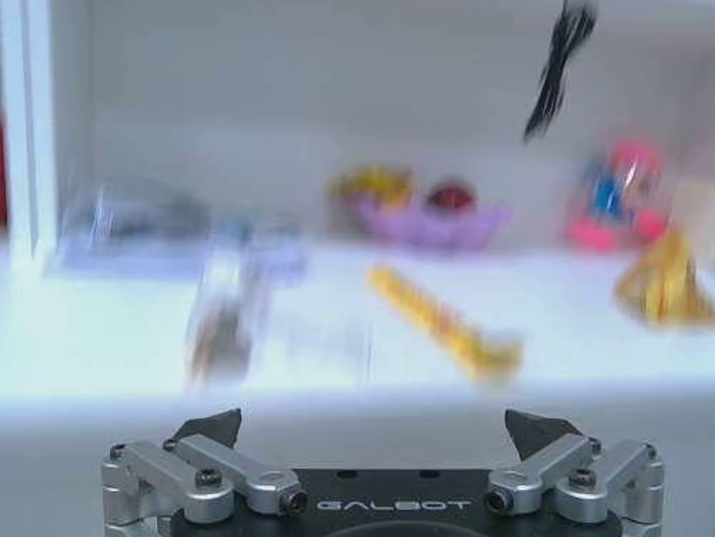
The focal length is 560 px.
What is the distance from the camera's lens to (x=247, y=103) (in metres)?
0.723

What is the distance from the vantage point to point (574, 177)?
0.887 m

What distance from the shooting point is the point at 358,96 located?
2.493 feet

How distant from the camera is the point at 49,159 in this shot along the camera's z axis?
466 mm

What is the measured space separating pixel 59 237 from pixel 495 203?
0.600 meters

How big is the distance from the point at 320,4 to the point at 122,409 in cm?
60.7

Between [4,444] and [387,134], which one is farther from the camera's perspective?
[387,134]

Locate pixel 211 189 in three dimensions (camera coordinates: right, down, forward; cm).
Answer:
(-19.1, -10.3, 73.4)

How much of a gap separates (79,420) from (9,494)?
4.7 centimetres

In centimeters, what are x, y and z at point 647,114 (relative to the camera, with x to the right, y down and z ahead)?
(46.2, -24.4, 90.6)

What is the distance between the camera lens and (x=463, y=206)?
716 mm

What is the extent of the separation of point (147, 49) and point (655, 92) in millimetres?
757

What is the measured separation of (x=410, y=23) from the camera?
0.757m

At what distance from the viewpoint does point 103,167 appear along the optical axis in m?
0.691

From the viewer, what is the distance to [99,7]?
65.3cm

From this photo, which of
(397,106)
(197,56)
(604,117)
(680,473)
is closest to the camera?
(680,473)

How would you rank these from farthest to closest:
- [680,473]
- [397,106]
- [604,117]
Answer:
[604,117] > [397,106] > [680,473]

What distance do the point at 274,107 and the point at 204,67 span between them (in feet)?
0.320

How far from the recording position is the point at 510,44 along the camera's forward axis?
0.800 meters

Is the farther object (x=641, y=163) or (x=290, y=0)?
(x=641, y=163)

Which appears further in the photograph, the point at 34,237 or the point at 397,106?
the point at 397,106

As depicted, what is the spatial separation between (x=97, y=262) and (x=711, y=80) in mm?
936

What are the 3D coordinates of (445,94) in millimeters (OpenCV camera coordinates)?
(123, -242, 793)
